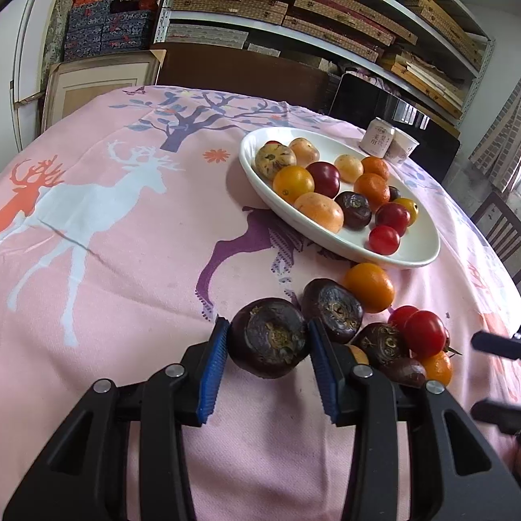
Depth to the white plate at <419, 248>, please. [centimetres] It's 23.9cm away.
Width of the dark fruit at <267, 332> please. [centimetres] Looks like 3.7cm.
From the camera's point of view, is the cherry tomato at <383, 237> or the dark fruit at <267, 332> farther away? The cherry tomato is farther.
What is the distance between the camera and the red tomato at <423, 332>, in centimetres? The camera is 12.3cm from the red tomato at <423, 332>.
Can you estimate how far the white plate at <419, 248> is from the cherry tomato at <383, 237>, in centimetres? Roughly 7.2cm.
